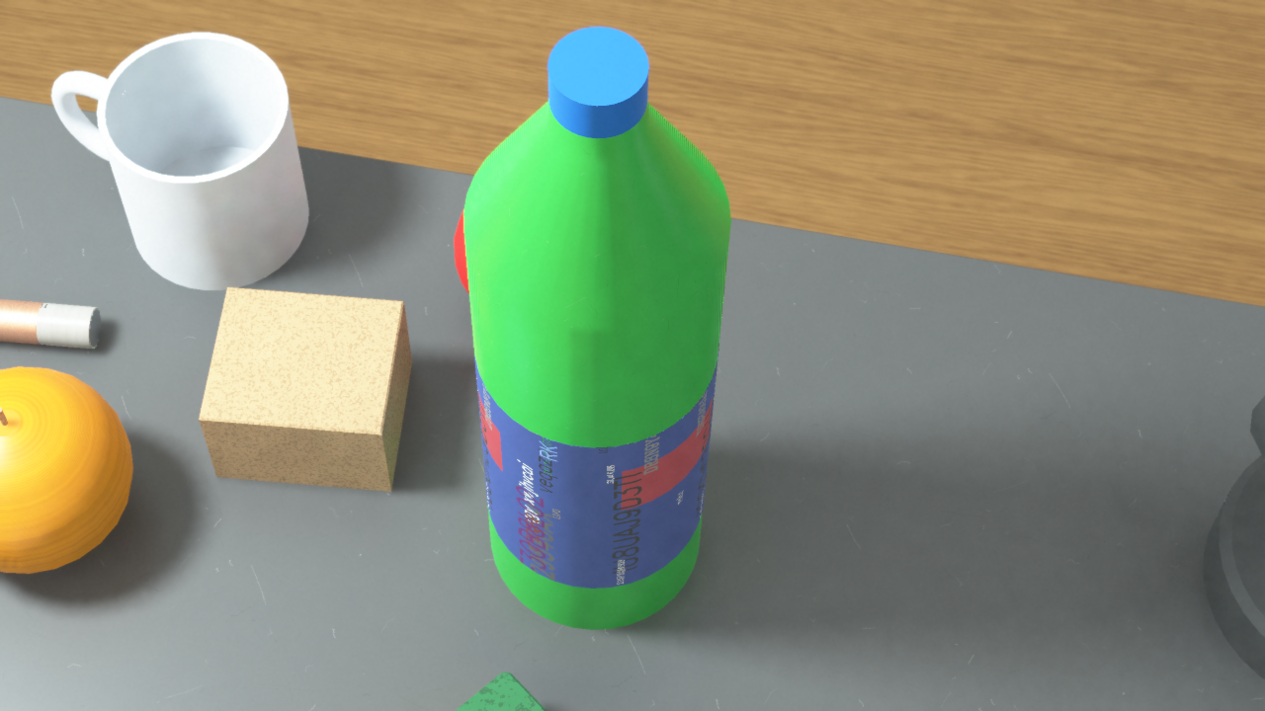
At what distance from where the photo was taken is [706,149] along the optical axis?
213.7 cm

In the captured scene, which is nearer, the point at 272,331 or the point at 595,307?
the point at 595,307

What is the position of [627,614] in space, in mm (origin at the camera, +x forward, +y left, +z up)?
(881, 2, -105)

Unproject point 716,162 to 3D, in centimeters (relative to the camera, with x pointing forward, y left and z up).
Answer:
(212.9, -8.3, 19.0)

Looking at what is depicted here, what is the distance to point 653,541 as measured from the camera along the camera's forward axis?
0.833 metres

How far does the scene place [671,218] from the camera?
2.235 feet

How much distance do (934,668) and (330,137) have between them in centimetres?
136.6

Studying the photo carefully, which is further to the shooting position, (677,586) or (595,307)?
(677,586)

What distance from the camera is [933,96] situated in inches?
85.69

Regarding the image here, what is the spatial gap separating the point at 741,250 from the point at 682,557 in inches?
6.94

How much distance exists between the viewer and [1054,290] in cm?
97.9

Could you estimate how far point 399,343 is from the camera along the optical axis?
0.908 meters

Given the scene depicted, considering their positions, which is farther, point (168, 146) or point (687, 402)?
point (168, 146)

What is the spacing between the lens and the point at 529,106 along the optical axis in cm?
216.1

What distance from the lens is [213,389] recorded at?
886 mm

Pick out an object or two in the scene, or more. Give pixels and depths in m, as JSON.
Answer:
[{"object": "box", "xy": [307, 389], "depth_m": 0.887}, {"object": "bottle", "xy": [596, 340], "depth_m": 0.695}]

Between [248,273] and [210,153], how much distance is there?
0.074 meters

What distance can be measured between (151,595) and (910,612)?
31.3cm
